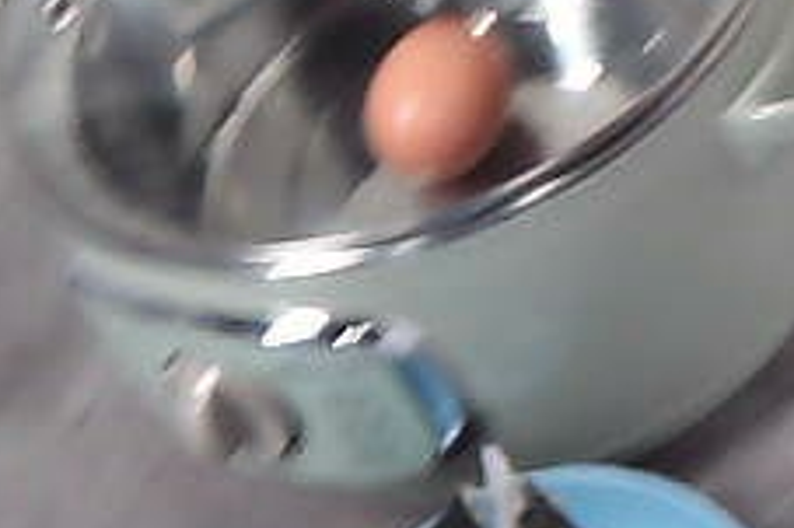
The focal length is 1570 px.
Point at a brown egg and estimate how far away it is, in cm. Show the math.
Location: (442, 89)
Edge pixels: (403, 172), (473, 31)
Apparent size = √((473 − 403)² + (172 − 31)²) = 157 px
True size ≈ 4.9 cm
Depth = focal length × true size ÷ apparent size = 1570 × 4.9 ÷ 157 = 49.0 cm
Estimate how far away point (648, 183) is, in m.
0.385
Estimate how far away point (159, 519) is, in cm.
51.5
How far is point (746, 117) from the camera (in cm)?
38.9
